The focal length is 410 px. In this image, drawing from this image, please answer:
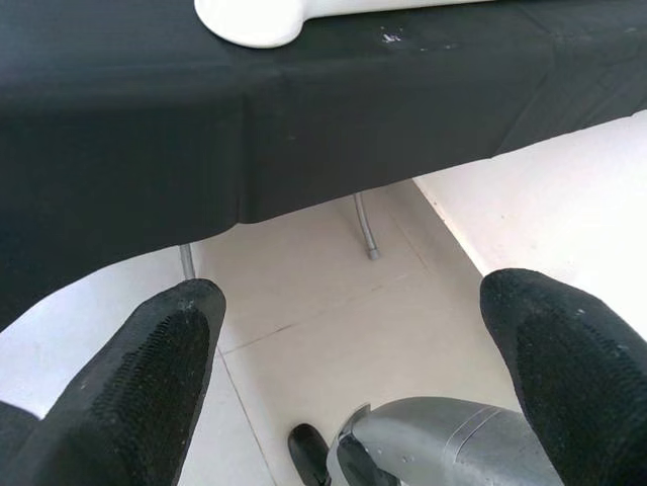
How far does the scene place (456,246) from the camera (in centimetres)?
107.5

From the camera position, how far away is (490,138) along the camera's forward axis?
0.41 metres

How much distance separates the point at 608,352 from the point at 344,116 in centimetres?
23.9

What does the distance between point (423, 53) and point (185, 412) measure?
10.46 inches

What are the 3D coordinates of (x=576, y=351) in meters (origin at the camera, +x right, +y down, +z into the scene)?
(0.042, 0.018, 0.069)

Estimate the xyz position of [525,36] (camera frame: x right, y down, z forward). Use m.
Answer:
(0.154, -0.163, 0.316)

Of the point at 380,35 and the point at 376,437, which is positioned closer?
the point at 380,35

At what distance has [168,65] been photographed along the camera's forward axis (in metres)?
0.20

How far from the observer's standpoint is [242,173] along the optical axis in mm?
279

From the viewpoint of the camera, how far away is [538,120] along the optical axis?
420 mm

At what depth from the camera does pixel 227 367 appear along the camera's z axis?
2.761ft

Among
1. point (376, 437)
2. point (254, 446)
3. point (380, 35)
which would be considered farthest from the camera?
point (254, 446)

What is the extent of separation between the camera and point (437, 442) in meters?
0.34

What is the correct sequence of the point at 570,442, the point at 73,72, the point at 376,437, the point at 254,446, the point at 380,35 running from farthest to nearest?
the point at 254,446 → the point at 376,437 → the point at 380,35 → the point at 73,72 → the point at 570,442

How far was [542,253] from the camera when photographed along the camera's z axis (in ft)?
2.92

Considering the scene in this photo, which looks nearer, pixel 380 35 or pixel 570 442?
pixel 570 442

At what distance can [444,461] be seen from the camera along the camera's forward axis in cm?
32.4

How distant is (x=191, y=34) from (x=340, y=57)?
0.08m

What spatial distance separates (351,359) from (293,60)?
788 mm

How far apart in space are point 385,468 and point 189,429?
1.258 feet

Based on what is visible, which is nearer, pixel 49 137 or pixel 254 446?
pixel 49 137

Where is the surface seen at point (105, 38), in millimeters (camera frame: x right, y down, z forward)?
(-108, -101, 198)

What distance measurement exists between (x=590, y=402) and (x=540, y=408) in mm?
14
